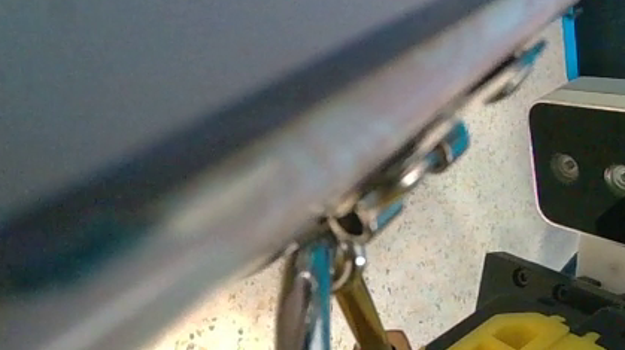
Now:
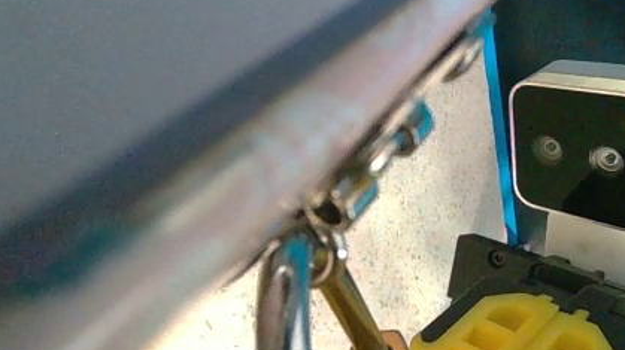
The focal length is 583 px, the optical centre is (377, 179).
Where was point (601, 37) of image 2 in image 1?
out of view
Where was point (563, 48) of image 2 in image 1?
out of view
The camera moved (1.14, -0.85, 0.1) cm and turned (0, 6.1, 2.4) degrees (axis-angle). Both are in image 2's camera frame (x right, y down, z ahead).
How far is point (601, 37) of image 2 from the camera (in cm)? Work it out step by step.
Match in image 1: out of view, so can't triangulate
Depth by eye ≈ 60.2 cm
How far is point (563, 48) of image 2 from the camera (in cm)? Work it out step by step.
Match in image 1: out of view, so can't triangulate
Depth by eye ≈ 62.1 cm
